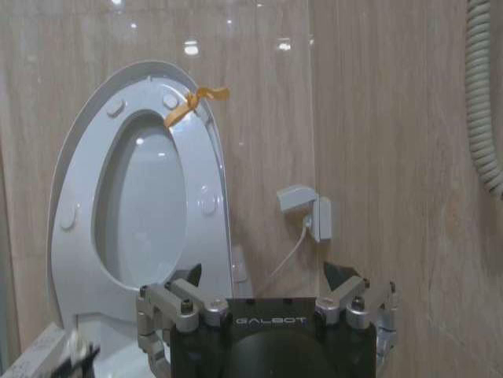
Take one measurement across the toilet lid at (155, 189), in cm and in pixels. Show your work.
Real size ≈ 37.9 cm
Edges: (51, 198), (224, 184)
Size in the image = √((224 − 51)² + (198 − 184)²) = 174 px
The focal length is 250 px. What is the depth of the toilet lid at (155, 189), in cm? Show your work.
Depth = focal length × real size ÷ size in the image = 250 × 37.9 ÷ 174 = 54.5 cm
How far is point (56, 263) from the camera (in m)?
0.51
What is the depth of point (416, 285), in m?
0.40
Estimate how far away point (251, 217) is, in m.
0.83
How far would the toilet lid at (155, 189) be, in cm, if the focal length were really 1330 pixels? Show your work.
Depth = focal length × real size ÷ size in the image = 1330 × 37.9 ÷ 174 = 289.7 cm
